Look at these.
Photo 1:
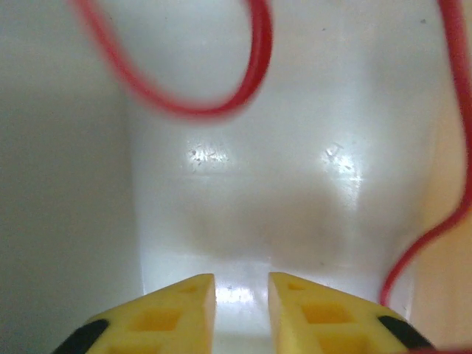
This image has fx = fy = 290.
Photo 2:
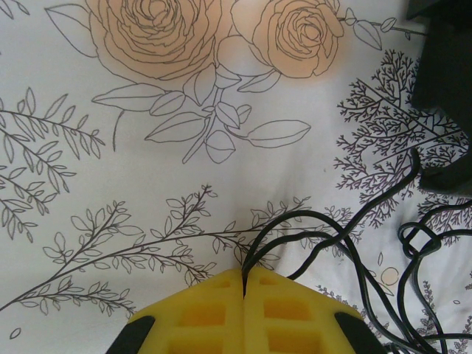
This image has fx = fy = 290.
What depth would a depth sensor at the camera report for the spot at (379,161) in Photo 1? 3.5 inches
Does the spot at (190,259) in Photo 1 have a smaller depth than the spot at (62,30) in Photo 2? nope
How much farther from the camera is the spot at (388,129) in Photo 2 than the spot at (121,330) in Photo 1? 1.4 inches
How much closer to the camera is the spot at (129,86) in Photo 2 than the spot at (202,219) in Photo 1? 0.8 inches
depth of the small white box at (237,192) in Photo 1 3.9 inches
